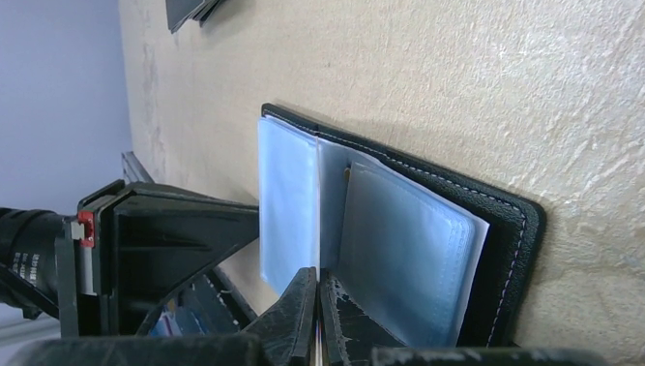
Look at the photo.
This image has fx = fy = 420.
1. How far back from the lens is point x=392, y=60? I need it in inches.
5.7in
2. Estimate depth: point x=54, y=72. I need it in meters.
0.666m
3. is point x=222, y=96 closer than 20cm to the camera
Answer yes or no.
no
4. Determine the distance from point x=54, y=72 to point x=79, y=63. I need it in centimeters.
3.9cm
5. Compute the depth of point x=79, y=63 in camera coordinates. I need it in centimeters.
68.0cm
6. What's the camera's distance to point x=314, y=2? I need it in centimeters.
18.2cm
